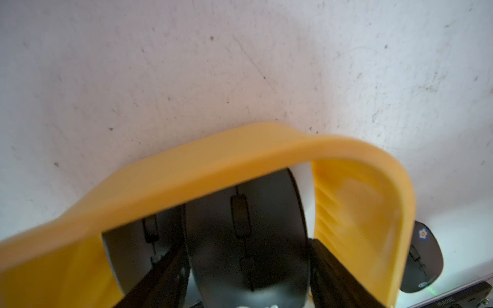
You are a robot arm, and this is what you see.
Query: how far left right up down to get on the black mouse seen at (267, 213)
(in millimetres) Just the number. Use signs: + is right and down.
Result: 9, -31
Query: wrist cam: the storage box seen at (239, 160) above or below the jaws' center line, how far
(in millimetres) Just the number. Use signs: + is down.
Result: -66
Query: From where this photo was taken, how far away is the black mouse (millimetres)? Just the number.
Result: 75
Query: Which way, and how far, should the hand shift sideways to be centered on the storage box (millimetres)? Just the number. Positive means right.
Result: -2
